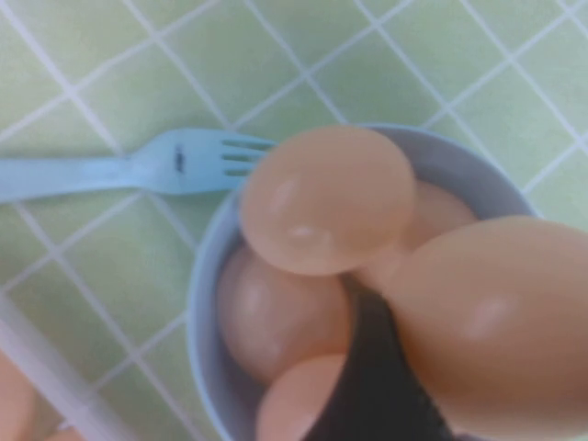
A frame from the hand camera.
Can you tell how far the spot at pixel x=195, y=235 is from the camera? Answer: about 22.3 cm
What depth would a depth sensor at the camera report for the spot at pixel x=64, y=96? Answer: about 22.9 cm
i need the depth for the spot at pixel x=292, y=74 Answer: about 24.4 cm
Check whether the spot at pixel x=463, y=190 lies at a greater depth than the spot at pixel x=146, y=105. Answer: no
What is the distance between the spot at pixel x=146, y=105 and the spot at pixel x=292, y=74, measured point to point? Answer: about 6.4 cm
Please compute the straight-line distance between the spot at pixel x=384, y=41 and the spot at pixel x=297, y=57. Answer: about 4.1 cm
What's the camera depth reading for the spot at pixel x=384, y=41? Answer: about 25.3 cm
